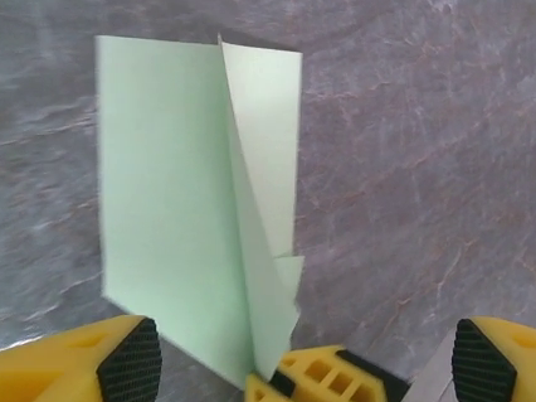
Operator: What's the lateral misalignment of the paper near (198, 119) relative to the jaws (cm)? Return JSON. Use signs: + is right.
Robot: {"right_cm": -4.5}
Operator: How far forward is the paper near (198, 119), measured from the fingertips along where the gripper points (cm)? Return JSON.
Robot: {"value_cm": 12.1}
